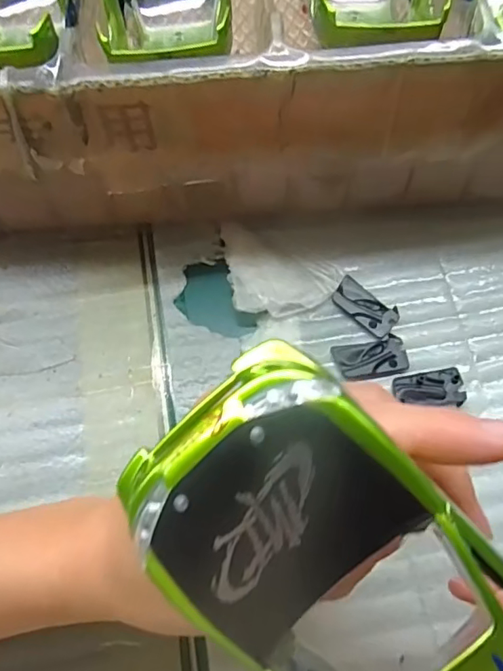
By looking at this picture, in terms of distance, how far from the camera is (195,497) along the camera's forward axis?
0.095 metres

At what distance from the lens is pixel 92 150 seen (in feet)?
0.705

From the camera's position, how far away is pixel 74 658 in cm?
21.1

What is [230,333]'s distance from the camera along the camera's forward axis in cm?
26.4

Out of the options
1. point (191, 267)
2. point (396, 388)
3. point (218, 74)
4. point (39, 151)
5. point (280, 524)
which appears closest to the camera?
point (280, 524)

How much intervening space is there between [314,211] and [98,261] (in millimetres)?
116

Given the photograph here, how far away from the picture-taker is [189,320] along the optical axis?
0.878 ft

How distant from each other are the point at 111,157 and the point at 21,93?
40 millimetres

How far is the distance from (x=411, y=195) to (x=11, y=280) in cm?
20.9

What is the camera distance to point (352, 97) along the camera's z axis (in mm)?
207

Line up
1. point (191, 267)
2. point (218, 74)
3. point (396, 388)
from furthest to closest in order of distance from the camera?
1. point (191, 267)
2. point (396, 388)
3. point (218, 74)

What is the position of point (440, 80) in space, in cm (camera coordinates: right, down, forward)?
(7.2, -9.7, 20.2)

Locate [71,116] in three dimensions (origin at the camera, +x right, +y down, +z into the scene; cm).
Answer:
(-6.8, -8.3, 20.1)

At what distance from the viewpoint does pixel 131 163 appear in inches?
8.90

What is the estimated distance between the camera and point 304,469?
0.094 metres

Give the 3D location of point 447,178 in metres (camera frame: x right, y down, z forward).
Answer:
(0.095, -0.076, 0.259)

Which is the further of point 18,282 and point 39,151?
point 18,282

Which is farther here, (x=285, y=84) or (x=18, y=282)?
(x=18, y=282)

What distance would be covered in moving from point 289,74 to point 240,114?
0.083ft

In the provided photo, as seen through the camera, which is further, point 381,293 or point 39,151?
point 381,293

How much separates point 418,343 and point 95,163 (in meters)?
0.167

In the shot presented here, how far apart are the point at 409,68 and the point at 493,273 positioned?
0.117m

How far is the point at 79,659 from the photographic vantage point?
0.692 feet
